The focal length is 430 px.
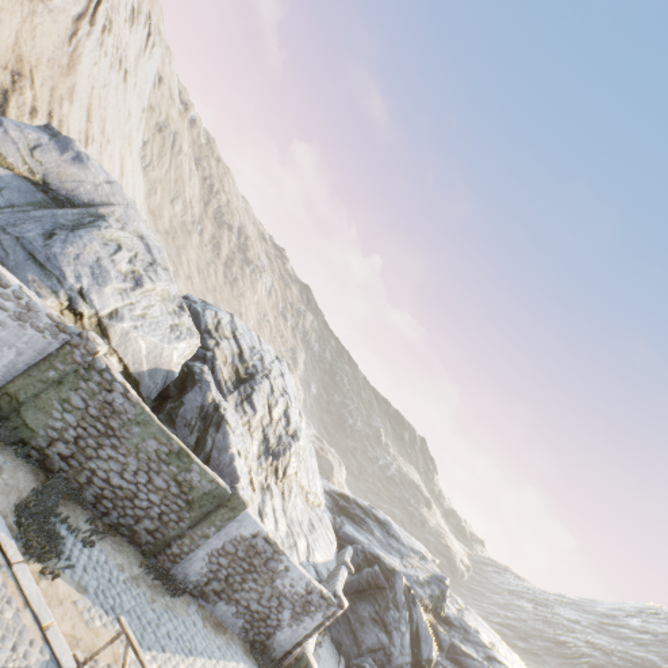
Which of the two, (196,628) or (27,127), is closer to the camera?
(196,628)

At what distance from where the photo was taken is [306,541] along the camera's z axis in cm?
2101

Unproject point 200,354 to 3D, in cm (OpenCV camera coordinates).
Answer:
(-596, 101, 1985)

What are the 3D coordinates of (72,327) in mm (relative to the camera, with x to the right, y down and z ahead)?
(-6757, -112, 11648)

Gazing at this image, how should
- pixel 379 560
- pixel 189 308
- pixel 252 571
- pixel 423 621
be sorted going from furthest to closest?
pixel 379 560 → pixel 423 621 → pixel 189 308 → pixel 252 571

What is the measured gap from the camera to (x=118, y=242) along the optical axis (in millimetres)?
15547

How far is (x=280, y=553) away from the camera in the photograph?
14.3m

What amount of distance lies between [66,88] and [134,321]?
2627 centimetres

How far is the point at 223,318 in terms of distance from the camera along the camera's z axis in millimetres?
23381

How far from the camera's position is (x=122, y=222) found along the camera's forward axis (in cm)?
1728

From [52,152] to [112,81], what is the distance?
30.5 m

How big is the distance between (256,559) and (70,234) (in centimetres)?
1162

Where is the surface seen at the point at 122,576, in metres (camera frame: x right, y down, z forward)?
(-5.60, 6.49, 11.50)

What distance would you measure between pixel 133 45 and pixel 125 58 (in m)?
19.9

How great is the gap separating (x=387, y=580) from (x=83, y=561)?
19.1 metres

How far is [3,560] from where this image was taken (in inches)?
347

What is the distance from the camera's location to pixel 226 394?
19.8 m

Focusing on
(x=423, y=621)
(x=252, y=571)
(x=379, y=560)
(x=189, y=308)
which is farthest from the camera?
(x=379, y=560)

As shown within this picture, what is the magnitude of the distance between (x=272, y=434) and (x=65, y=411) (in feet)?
38.3

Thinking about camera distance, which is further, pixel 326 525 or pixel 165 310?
pixel 326 525

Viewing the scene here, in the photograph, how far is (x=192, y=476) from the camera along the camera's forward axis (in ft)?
42.7

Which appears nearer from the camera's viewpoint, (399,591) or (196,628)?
(196,628)

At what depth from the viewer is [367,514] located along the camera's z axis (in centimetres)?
3469
